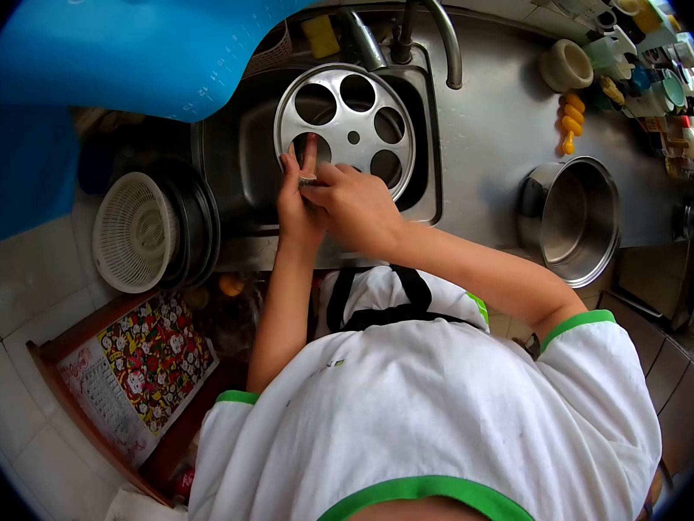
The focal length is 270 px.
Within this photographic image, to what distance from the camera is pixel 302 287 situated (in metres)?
0.352

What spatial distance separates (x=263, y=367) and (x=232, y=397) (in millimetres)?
63

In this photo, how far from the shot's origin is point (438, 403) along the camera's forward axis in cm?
15.9

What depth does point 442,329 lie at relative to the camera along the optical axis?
0.222 metres

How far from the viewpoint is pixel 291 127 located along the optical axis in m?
0.319

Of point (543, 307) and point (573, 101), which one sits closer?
point (543, 307)

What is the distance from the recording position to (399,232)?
272mm

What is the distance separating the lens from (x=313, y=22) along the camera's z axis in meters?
0.353

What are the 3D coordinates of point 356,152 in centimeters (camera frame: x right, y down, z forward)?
(1.4, -16.2, 37.8)

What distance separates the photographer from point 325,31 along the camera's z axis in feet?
1.184

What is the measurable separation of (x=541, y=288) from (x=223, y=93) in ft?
1.039

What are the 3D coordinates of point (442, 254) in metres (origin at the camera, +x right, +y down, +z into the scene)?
(0.098, -0.005, 0.262)

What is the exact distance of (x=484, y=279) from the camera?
25.0cm

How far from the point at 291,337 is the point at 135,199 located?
489mm

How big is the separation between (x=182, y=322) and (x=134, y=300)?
211 millimetres

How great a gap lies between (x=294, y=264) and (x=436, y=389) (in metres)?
0.233

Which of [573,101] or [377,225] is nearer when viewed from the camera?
[377,225]

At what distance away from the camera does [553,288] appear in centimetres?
22.5

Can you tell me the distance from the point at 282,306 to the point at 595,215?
29.10 inches

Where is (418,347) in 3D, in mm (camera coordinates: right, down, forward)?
(61, 74, 212)
